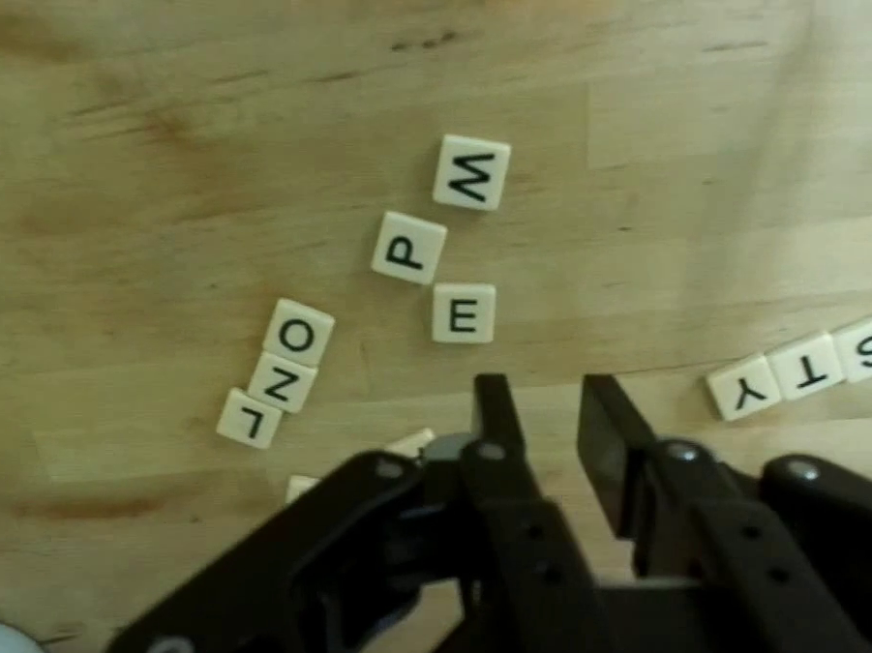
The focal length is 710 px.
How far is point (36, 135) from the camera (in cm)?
20.2
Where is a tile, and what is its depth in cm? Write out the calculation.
Position in the image: (473, 161)
Endpoints: (466, 207), (477, 138)
Size in the image = √((477 - 466)² + (207 - 138)²) = 70 px
True size ≈ 1.9 cm
Distance = focal length · true size / size in the image = 710 · 1.9 / 70 = 19.3 cm
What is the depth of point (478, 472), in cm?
12.1
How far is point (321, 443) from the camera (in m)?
0.248
